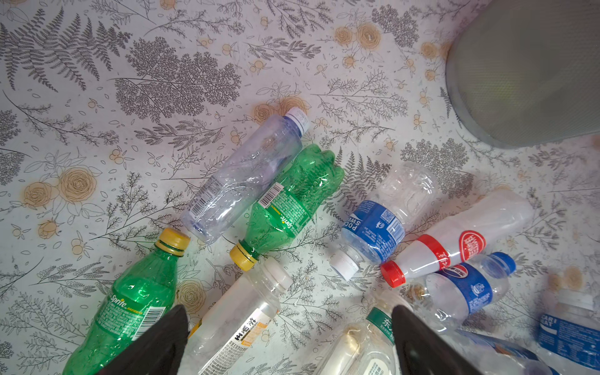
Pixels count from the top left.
(1) If a scanner moves across this frame left to right, which of the red cap near (392,274) or the blue cap near (503,258) gets scanned earlier?
Solution: the red cap
(2) If the camera photo were rotated 360 degrees, which side of the red cap near (392,274) would the blue cap near (503,258) appear on: right or left?
Solution: right
